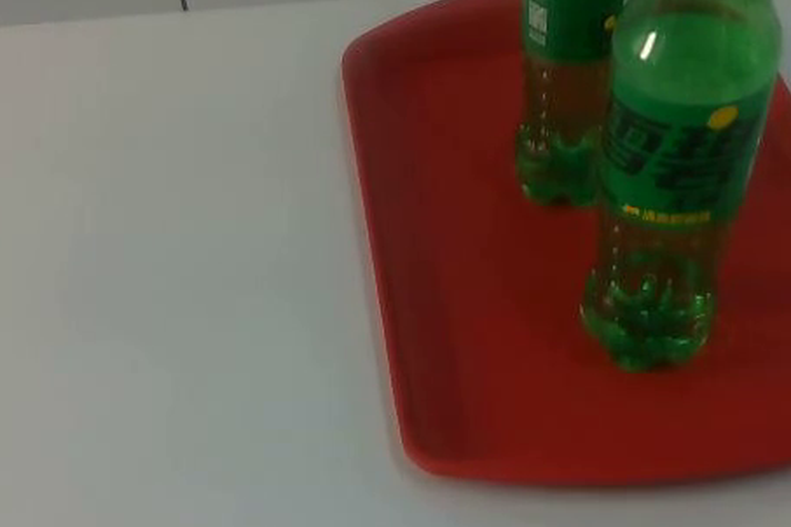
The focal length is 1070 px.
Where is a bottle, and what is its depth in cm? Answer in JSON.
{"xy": [695, 46], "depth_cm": 38.5}
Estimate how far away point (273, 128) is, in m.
0.644
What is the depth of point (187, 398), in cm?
51.0
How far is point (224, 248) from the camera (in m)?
0.577
